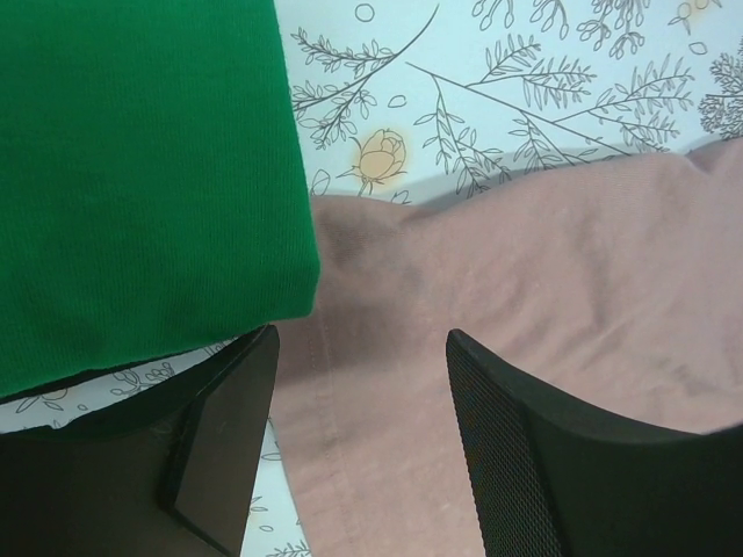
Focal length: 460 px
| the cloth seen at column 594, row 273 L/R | Right |
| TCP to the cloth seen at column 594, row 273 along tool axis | 0.042 meters |
